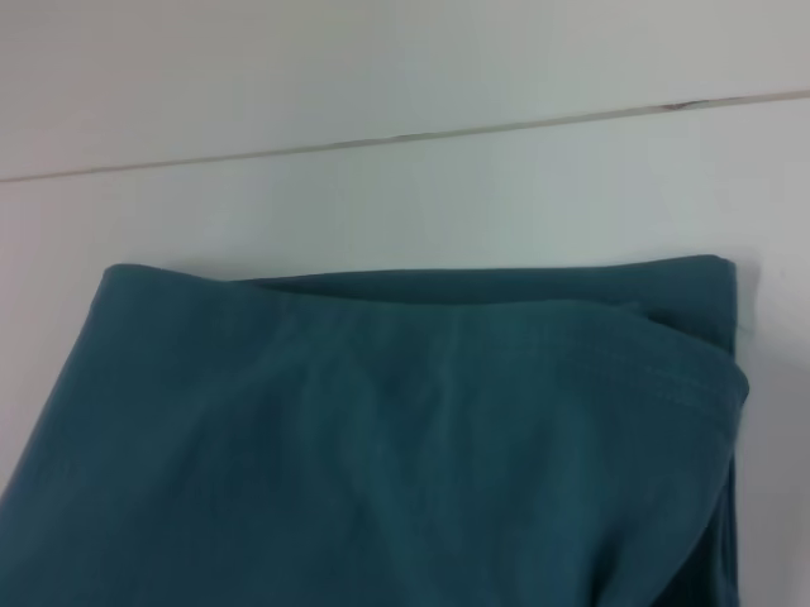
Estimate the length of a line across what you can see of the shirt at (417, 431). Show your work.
Physical size: about 23.4 cm
Edge pixels: (34, 431), (737, 431)
Size in the image = 737 - 34 = 703 px
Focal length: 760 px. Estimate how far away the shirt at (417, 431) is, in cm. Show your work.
Distance = focal length * physical size / size in the image = 760 * 23.4 / 703 = 25.3 cm
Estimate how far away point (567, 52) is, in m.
0.319
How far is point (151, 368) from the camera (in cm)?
27.8
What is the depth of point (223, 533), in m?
0.234
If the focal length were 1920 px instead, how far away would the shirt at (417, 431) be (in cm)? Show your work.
Distance = focal length * physical size / size in the image = 1920 * 23.4 / 703 = 63.9 cm
